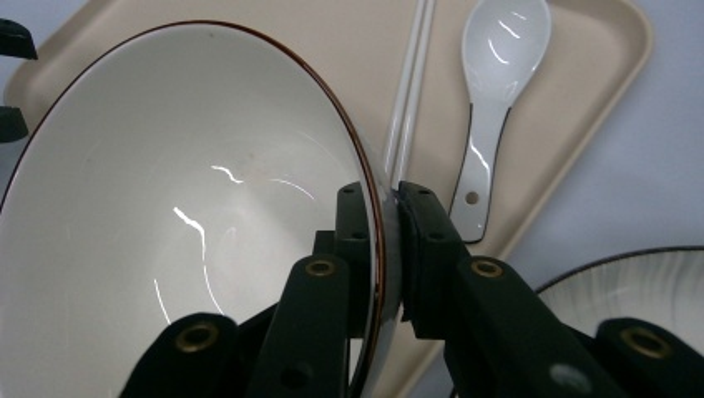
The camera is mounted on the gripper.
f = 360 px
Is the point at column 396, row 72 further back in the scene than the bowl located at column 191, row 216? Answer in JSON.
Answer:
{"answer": true}
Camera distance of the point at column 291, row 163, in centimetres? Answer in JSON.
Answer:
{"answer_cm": 16.4}
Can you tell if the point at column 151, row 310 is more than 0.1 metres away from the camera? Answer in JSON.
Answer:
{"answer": true}
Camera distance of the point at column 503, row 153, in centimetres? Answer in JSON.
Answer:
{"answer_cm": 18.1}
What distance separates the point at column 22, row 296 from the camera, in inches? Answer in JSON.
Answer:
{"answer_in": 5.7}
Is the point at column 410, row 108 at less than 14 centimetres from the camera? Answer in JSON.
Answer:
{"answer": false}
